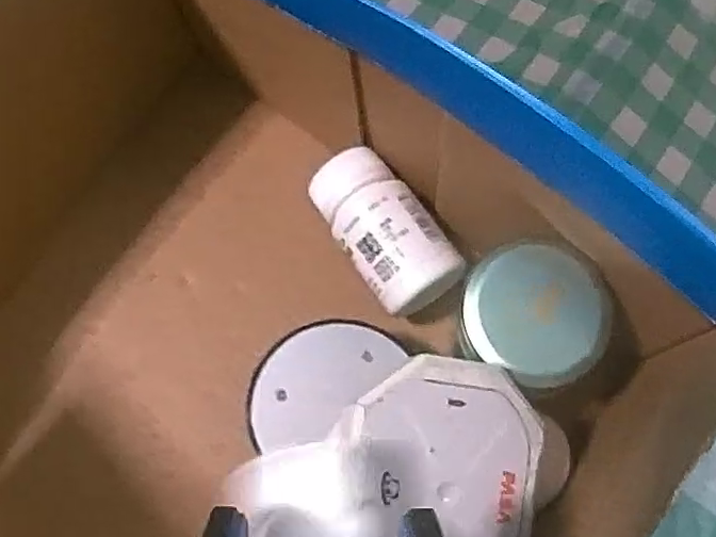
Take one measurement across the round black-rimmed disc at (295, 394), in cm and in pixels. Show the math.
Physical span ≈ 5.3 cm
Opposite edges: (250, 436), (371, 325)
Span in pixels = √((371 - 250)² + (436 - 325)²) = 164 px
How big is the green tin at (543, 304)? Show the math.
Physical span ≈ 4.4 cm
Opposite edges: (543, 242), (543, 399)
Span in pixels = 399 - 242 = 157 px
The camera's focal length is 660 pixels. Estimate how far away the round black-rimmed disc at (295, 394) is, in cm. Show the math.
Distance from the camera = focal length × physical span / span in pixels = 660 × 5.3 / 164 = 21.3 cm
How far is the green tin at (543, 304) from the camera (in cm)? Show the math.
Distance from the camera = focal length × physical span / span in pixels = 660 × 4.4 / 157 = 18.5 cm
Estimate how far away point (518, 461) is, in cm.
16.2
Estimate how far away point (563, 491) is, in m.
0.184
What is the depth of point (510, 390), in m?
0.165
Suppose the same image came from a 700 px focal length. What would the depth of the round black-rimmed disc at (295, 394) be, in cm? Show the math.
Distance from the camera = focal length × physical span / span in pixels = 700 × 5.3 / 164 = 22.6 cm
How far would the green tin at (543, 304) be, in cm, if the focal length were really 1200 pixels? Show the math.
Distance from the camera = focal length × physical span / span in pixels = 1200 × 4.4 / 157 = 33.6 cm
